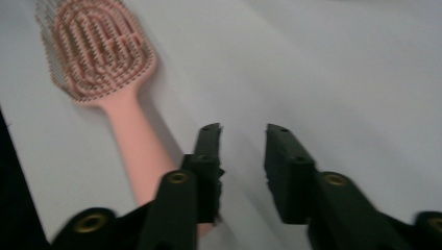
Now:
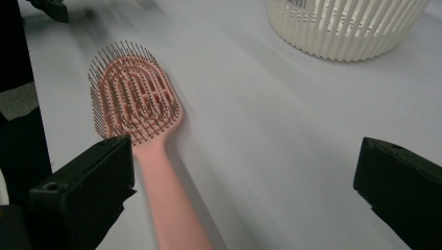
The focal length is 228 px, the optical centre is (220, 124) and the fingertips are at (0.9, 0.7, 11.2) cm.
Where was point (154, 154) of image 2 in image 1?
[125, 106]
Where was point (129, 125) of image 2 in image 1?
[94, 75]
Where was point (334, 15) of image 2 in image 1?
out of view
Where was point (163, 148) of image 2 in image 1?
[134, 98]
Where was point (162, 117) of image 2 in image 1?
[131, 64]
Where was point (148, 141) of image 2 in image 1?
[117, 91]
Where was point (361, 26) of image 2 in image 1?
out of view
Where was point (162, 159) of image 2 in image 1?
[134, 111]
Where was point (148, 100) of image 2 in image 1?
[114, 46]
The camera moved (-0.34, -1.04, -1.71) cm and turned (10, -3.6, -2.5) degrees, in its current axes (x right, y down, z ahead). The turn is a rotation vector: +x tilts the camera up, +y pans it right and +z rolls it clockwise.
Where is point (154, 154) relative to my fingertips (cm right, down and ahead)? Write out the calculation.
Match in image 1: (125, 106)
Lens distortion: small
With the camera's turn undone = (125, 106) rotated by (-10, 3.6, 2.5) degrees = (141, 142)
Disparity in x = 141 − 154 = -13 px
Pixels from centre = 141 − 220 = -79 px
Depth = (focal length × move right − pixels from centre × move ahead) ÷ disparity = (228 × (-0.34) − (-79) × (-1.71)) ÷ (-13) = (-77.52 − 135.09) ÷ (-13) = -212.61 ÷ (-13) = 16.4 cm
Right of the camera = (x − centre x) × depth ÷ focal length = (154 − 220) × 16.4 ÷ 228 = -4.7 cm
Down from the camera = (y − centre y) × depth ÷ focal length = (154 − 124) × 16.4 ÷ 228 = 2.2 cm
Offset = (right, down, depth) − fingertips = (-4.7, 2.2, 16.4) − (0.9, 0.7, 11.2) = (-5.6, 1.5, 5.2) cm
Between the fingers? no
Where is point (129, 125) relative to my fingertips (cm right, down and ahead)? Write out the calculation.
Match in image 1: (94, 75)
Lens distortion: small
With the camera's turn undone = (94, 75) rotated by (-10, 3.6, 2.5) degrees = (116, 112)
Disparity in x = 116 − 129 = -13 px
Pixels from centre = 116 − 220 = -104 px
Depth = (focal length × move right − pixels from centre × move ahead) ÷ disparity = (228 × (-0.34) − (-104) × (-1.71)) ÷ (-13) = (-77.52 − 177.84) ÷ (-13) = -255.36 ÷ (-13) = 19.6 cm
Right of the camera = (x − centre x) × depth ÷ focal length = (129 − 220) × 19.6 ÷ 228 = -7.8 cm
Down from the camera = (y − centre y) × depth ÷ focal length = (125 − 124) × 19.6 ÷ 228 = 0.1 cm
Offset = (right, down, depth) − fingertips = (-7.8, 0.1, 19.6) − (0.9, 0.7, 11.2) = (-8.7, -0.6, 8.4) cm
Between the fingers? no
